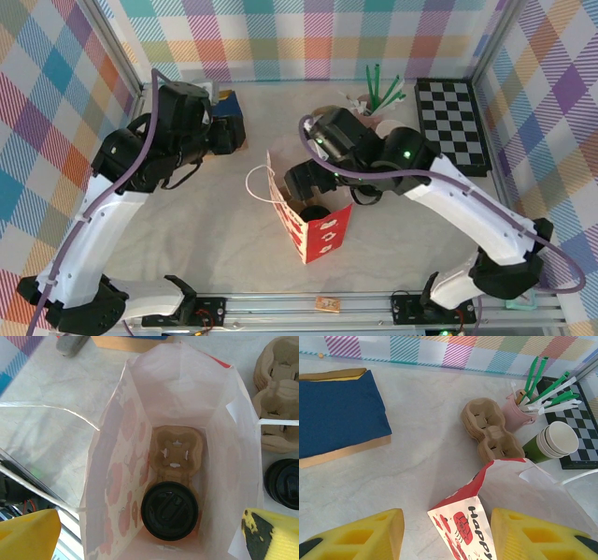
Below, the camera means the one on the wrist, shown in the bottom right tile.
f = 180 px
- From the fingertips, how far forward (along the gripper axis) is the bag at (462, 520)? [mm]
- That'd be 115 millimeters.
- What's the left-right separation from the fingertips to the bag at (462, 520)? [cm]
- Should be 2.3 centimeters to the right.
